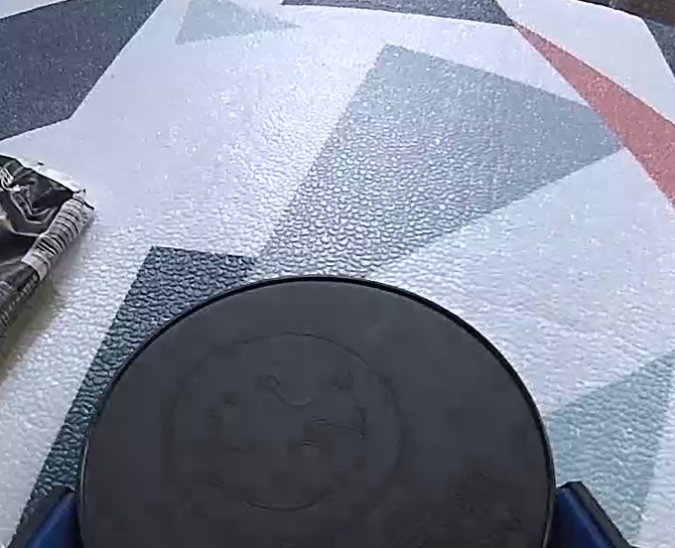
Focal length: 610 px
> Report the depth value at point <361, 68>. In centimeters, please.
22.9 cm.
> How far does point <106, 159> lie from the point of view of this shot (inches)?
7.6 in.
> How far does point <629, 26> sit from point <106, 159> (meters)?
0.263 m.
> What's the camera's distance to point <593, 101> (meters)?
0.225 m.
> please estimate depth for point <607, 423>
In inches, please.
5.4 in.
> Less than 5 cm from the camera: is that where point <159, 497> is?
No.
